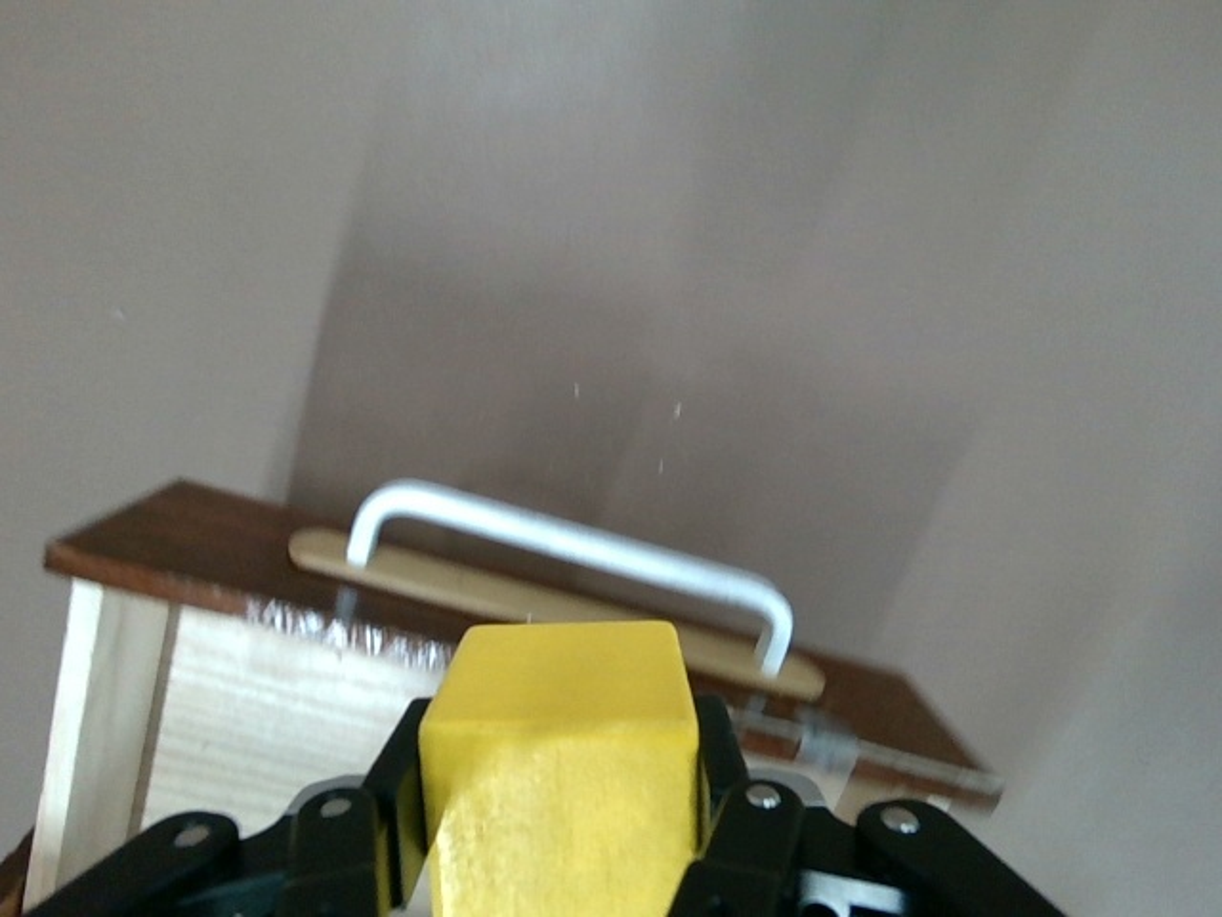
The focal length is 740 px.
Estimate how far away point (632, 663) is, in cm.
15.1
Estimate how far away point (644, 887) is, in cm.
12.9
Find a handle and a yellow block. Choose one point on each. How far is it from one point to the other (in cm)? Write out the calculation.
Handle: pixel (447, 507), depth: about 25.3 cm
Yellow block: pixel (558, 730), depth: about 12.7 cm
Gap across the image: about 5.7 cm
Depth gap = 25.3 - 12.7 = 12.6 cm
Straight-line distance = sqrt(gap across the image^2 + depth gap^2) = sqrt(5.7^2 + 12.6^2) = 13.8 cm
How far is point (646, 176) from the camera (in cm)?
36.0
